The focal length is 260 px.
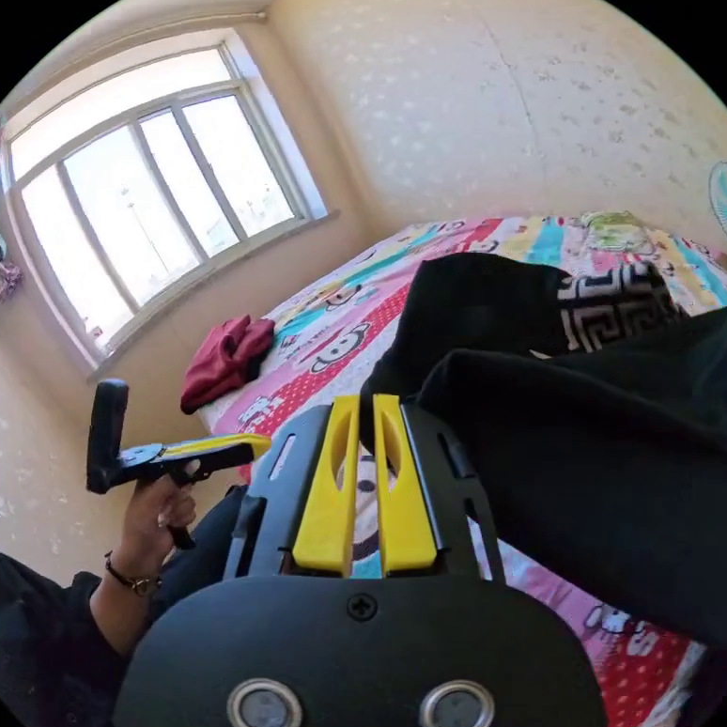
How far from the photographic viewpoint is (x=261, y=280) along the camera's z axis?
1524 millimetres

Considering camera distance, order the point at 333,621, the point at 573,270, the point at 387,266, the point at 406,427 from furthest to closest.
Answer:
the point at 387,266
the point at 573,270
the point at 406,427
the point at 333,621

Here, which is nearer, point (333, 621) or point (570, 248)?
point (333, 621)

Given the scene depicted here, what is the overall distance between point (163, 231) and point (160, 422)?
1.102 meters

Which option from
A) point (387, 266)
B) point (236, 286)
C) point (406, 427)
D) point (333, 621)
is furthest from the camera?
point (236, 286)

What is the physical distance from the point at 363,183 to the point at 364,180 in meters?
0.029

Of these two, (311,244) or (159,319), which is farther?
(311,244)

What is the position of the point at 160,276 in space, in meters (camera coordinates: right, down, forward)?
(-1.155, -0.541, 1.216)

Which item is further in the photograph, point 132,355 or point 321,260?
point 321,260

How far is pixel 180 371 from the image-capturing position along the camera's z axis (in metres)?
1.279

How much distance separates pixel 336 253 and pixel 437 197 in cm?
77.7

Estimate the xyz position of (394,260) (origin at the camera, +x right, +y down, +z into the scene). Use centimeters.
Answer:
(13.1, -44.8, 110.3)

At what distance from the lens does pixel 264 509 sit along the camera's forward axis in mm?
65

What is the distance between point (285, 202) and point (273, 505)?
2148 mm

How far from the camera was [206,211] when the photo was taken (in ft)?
4.344

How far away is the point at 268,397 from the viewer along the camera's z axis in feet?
1.856

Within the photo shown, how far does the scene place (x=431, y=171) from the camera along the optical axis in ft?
4.480

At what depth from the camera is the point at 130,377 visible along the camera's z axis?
1.082m

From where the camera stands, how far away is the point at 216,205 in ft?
4.462

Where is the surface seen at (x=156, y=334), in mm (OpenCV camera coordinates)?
(-1122, -195, 1174)

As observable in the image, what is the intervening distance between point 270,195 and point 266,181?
11.5 cm

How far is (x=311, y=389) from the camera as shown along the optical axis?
1.755ft

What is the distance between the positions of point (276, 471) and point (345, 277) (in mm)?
1132
